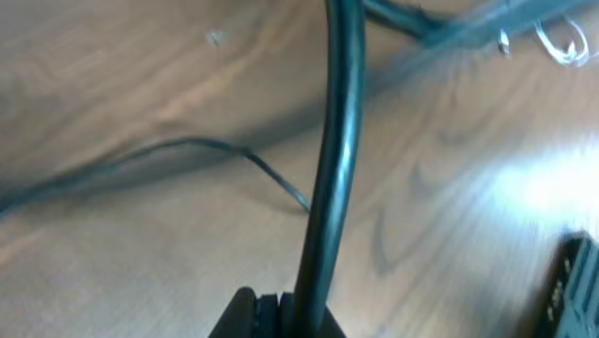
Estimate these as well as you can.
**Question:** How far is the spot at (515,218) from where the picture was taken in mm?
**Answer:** 492 mm

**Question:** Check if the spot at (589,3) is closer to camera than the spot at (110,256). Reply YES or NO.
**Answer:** NO

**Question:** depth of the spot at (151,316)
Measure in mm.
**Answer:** 292 mm

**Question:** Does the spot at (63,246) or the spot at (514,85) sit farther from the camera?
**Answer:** the spot at (514,85)

